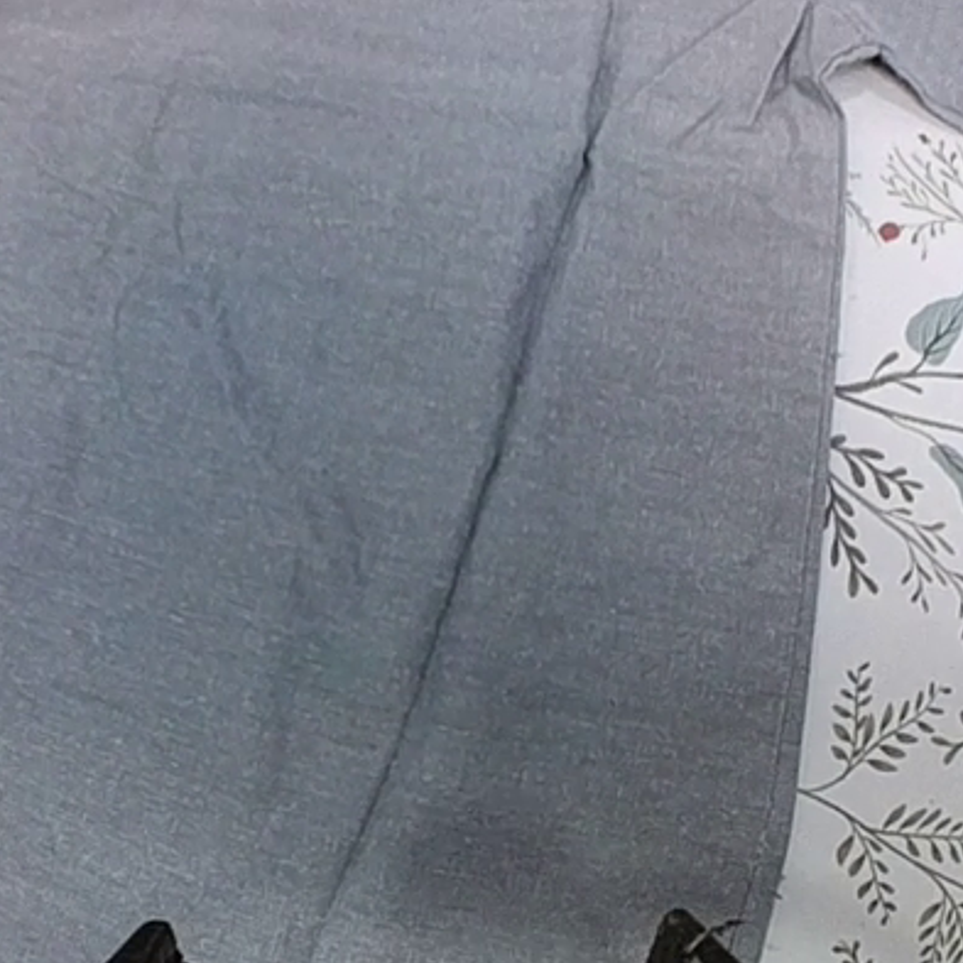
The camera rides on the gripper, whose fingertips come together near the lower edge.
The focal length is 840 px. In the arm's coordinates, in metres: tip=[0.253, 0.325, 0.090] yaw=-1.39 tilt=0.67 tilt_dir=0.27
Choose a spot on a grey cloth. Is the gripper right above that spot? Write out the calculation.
Grey cloth: at (221, 474)
Going straight down, the gripper lands at: (439, 857)
Error right in the image ~ -0.049 m
Error up in the image ~ 0.088 m
Image right, in the arm's axes = (cos(yaw), sin(yaw)) = (cos(-1.39), sin(-1.39)) = (0.180, -0.984)
Image up, in the arm's axes = (-sin(yaw), cos(yaw)) = (0.984, 0.180)
Move = error right * image right + error up * image up = -0.049 * (0.180, -0.984) + 0.088 * (0.984, 0.180) = (0.078, 0.064) m
New position = tip + move = (0.253, 0.325) + (0.078, 0.064) = (0.331, 0.389) m
Length of the move = sqrt(0.078**2 + 0.064**2) = 0.101 m
Lined up (within 0.02 m)? 0.101 >= 0.02, so no
